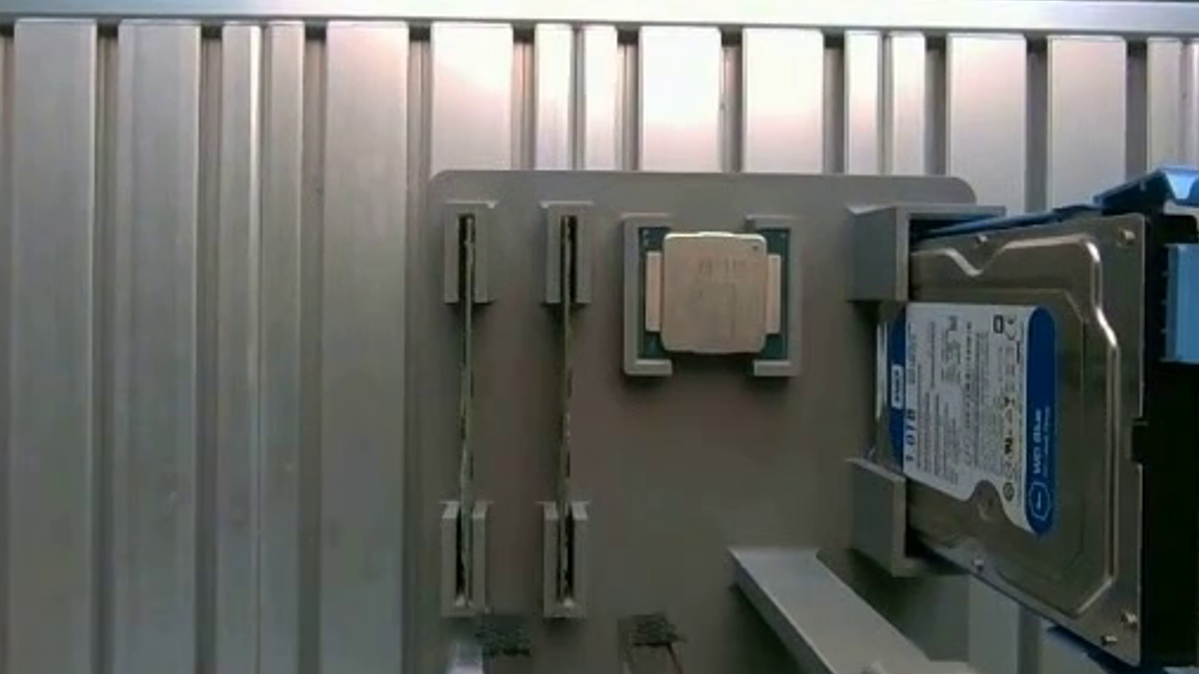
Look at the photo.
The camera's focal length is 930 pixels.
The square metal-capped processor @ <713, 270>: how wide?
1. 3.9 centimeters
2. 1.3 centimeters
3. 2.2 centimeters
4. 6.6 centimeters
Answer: 1
